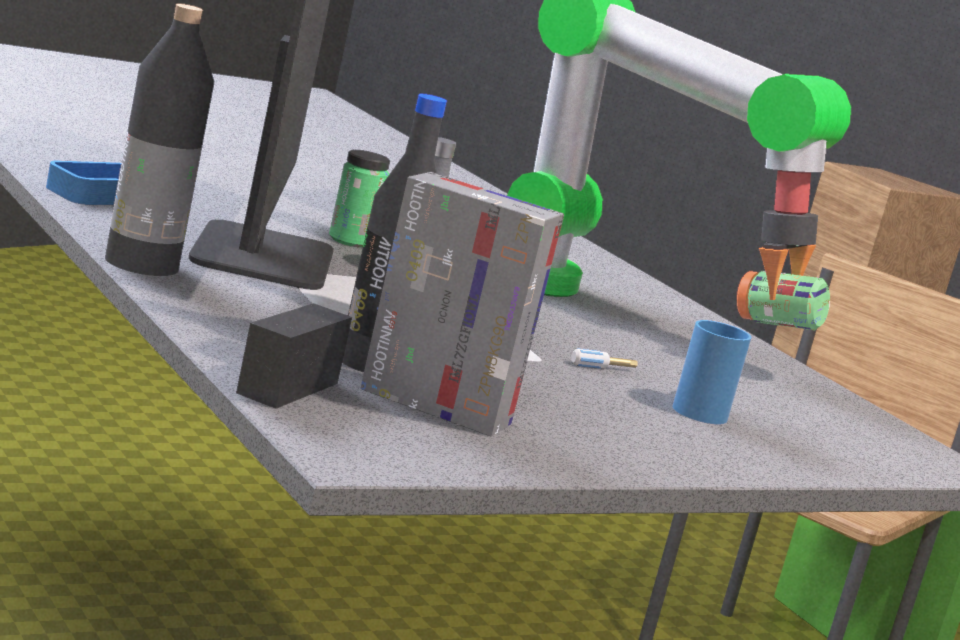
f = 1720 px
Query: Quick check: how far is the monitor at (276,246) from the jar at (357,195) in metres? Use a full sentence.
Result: The monitor at (276,246) and the jar at (357,195) sit about 0.16 m from each other.
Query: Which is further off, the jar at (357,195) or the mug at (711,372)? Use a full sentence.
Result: From the camera's viewpoint, the farther of the jar at (357,195) and the mug at (711,372) is the jar.
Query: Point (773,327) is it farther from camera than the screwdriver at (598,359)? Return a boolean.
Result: true
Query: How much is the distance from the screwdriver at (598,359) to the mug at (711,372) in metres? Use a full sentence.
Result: The direct distance between the screwdriver at (598,359) and the mug at (711,372) works out to 0.17 m.
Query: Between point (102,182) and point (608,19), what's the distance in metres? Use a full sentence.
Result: The actual distance between point (102,182) and point (608,19) is close to 0.70 m.
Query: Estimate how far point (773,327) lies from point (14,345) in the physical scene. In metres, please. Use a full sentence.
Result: Point (773,327) lies at a distance from point (14,345) of about 2.28 m.
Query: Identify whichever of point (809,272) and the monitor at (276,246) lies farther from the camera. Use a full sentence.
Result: Of point (809,272) and the monitor at (276,246), the more distant from the viewpoint is point (809,272).
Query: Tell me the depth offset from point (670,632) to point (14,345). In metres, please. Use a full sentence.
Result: The front-to-back separation from point (670,632) back to point (14,345) is 0.76 m.
